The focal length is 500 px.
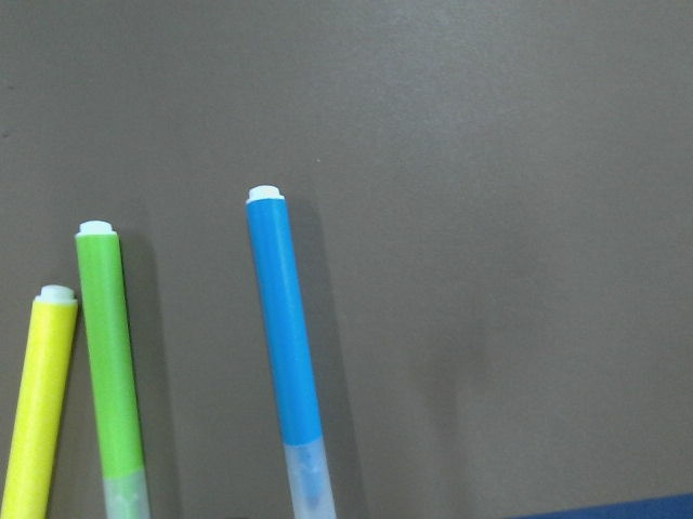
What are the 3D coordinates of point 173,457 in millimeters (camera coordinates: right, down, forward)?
(-70, 81, 201)

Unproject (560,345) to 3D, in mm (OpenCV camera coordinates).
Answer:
(83, 34, 195)

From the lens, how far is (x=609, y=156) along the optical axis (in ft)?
0.652

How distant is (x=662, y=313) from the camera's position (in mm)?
193

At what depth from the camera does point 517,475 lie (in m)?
0.193

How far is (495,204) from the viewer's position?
200 millimetres

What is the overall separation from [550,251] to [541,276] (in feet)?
0.034

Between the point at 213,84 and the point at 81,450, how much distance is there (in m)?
0.160

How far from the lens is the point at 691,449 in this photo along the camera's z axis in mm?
189

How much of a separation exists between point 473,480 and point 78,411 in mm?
160

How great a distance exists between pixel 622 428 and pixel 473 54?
0.159 meters

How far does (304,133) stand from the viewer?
207mm

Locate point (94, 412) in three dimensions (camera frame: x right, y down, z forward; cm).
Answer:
(-10.2, 6.3, 20.2)

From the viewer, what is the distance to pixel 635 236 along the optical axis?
19.6cm

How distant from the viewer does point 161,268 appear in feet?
0.678

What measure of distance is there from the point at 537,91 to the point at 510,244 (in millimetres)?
64

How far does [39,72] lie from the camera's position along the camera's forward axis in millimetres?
216
